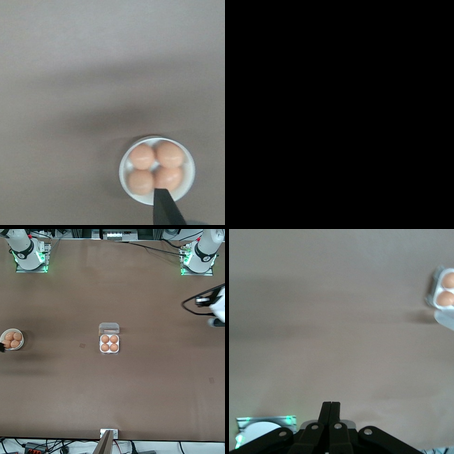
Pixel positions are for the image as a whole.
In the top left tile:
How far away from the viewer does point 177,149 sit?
0.44 metres

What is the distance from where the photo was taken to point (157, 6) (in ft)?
1.41

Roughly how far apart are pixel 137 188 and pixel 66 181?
136 mm

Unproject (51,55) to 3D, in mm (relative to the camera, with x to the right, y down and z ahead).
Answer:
(-103, -96, 447)

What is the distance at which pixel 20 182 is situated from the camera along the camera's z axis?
0.50 m

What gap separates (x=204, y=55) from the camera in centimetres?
45.0

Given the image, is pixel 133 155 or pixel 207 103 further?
pixel 207 103

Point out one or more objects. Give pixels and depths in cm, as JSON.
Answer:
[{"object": "round white bowl", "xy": [187, 185], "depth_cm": 45.9}]

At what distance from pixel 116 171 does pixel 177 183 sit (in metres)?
0.11

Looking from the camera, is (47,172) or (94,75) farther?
(47,172)

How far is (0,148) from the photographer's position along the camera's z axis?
1.595ft

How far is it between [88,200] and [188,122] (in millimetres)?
231

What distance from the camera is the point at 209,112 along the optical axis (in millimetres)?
474

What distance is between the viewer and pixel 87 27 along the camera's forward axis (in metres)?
0.44

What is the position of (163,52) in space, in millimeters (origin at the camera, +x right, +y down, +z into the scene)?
(83, -99, 448)

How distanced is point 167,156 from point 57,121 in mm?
194

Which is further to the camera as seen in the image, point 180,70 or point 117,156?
point 117,156

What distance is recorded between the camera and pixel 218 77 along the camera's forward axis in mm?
460
